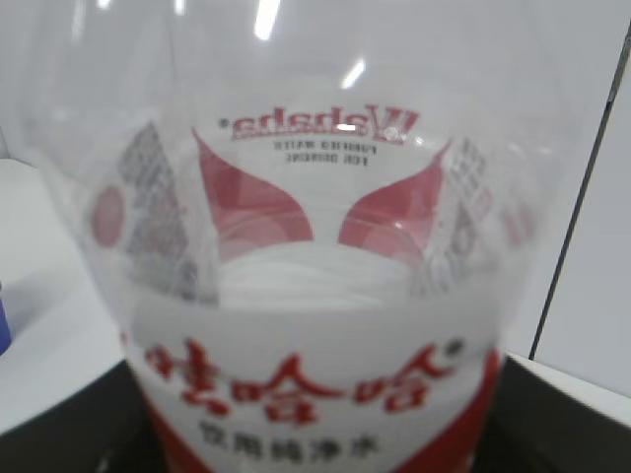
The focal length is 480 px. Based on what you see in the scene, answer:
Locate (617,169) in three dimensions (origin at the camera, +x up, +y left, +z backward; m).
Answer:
(0.031, -0.193, -0.314)

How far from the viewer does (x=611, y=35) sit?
0.287 metres

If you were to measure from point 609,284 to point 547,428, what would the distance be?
1.095 feet

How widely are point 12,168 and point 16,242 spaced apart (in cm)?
23.7

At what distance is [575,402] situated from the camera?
71mm

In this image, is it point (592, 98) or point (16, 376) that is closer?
point (592, 98)

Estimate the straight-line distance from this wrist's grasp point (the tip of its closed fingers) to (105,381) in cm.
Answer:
5.4

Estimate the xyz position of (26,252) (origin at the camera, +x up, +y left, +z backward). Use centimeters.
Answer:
(-3.8, 32.7, -54.8)

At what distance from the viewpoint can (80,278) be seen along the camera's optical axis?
50.8 centimetres

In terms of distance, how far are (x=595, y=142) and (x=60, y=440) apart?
339mm

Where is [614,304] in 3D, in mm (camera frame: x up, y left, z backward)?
(-62, -214, -351)

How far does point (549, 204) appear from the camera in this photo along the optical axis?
34.4 cm

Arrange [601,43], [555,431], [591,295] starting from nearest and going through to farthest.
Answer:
[555,431] → [601,43] → [591,295]

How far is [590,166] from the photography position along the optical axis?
322 millimetres

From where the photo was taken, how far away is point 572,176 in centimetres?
33.1

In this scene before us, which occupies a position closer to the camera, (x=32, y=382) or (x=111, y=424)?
(x=111, y=424)

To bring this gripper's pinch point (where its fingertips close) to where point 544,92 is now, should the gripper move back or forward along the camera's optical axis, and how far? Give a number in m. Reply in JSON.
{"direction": "forward", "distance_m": 0.197}

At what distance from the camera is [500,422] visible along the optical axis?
0.066 meters

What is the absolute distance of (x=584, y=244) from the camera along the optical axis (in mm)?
345

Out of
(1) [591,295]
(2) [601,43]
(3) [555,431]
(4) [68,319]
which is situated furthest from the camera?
(4) [68,319]

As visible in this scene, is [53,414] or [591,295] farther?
[591,295]

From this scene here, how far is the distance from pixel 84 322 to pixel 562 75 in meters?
0.437

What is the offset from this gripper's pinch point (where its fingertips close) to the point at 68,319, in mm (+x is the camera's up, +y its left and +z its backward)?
(-68, 229, -330)

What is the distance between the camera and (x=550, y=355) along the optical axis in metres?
0.395

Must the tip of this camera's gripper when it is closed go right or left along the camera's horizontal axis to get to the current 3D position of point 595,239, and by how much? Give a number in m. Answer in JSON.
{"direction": "right", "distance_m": 0.194}

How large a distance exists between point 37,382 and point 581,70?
0.453 meters

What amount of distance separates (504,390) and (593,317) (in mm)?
341
